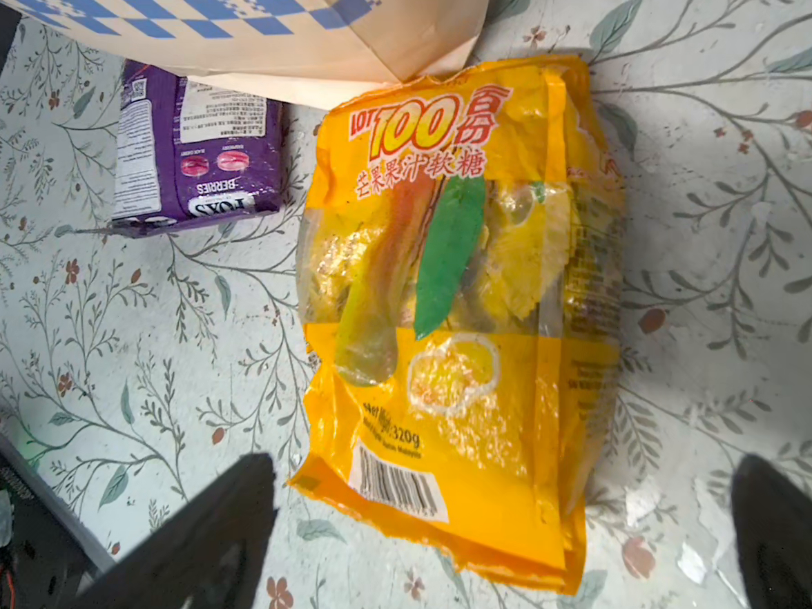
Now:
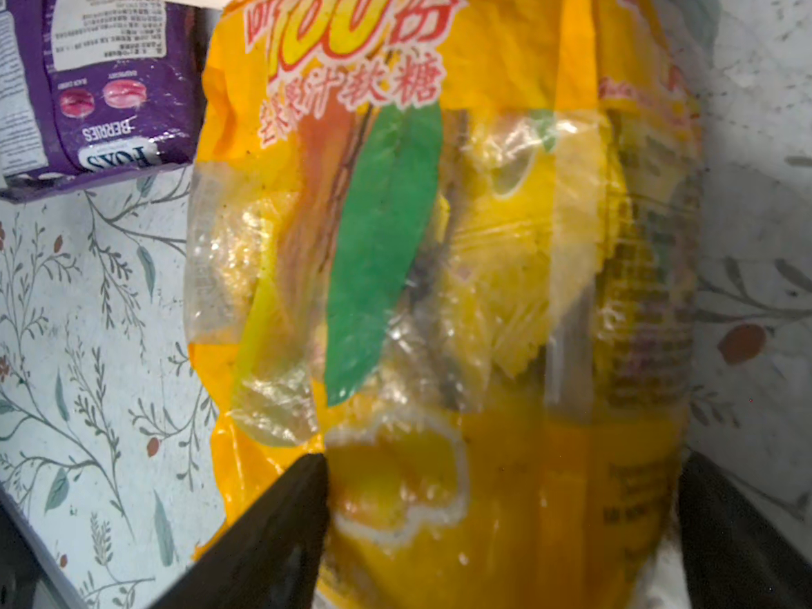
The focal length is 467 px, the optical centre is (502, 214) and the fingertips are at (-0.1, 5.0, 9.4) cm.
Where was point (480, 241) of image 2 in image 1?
[505, 249]
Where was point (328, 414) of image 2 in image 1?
[415, 345]
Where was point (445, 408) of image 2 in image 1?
[486, 332]
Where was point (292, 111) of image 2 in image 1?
[390, 177]
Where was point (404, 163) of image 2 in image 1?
[464, 206]
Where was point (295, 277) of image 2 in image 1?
[391, 271]
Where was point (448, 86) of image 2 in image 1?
[488, 168]
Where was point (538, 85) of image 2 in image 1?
[536, 168]
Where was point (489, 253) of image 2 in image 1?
[509, 255]
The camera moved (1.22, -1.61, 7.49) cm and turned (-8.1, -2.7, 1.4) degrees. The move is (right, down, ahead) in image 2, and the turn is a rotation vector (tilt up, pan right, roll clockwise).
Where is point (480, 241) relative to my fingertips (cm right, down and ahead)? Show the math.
Same point in image 1: (505, 249)
Lens distortion: small
Corrected for the turn = (505, 249) rotated by (8.1, 2.7, -1.4) degrees = (527, 183)
Shift in y = 183 − 241 = -58 px
Pixels from centre = 183 − 214 = -31 px
Depth = (focal length × move down − pixels from centre × move ahead) ÷ shift = (467 × (-1.61) − (-31) × 7.49) ÷ (-58) = (-751.87 − (-232.19)) ÷ (-58) = -519.68 ÷ (-58) = 9.0 cm
Right of the camera = (x − centre x) × depth ÷ focal length = (480 − 502) × 9.0 ÷ 467 = -0.4 cm
Down from the camera = (y − centre y) × depth ÷ focal length = (241 − 214) × 9.0 ÷ 467 = 0.5 cm
From the fingertips = (right, down, depth) − fingertips = (-0.4, 0.5, 9.0) − (-0.1, 5.0, 9.4) = (-0.3, -4.5, -0.4) cm
Would closing now pinch that exact spot? no
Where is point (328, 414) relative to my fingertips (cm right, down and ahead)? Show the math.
Same point in image 1: (415, 345)
Lens distortion: small
Corrected for the turn = (415, 345) rotated by (8.1, 2.7, -1.4) degrees = (442, 277)
Shift in y = 277 − 414 = -137 px
Pixels from centre = 277 − 214 = 63 px
Depth = (focal length × move down − pixels from centre × move ahead) ÷ shift = (467 × (-1.61) − 63 × 7.49) ÷ (-137) = (-751.87 − 471.87) ÷ (-137) = -1223.74 ÷ (-137) = 8.9 cm
Right of the camera ≈ -3.3 cm
Down from the camera ≈ 3.6 cm
From the fingertips = (right, down, depth) − fingertips = (-3.3, 3.6, 8.9) − (-0.1, 5.0, 9.4) = (-3.2, -1.4, -0.5) cm
Would closing now pinch that exact spot? maybe
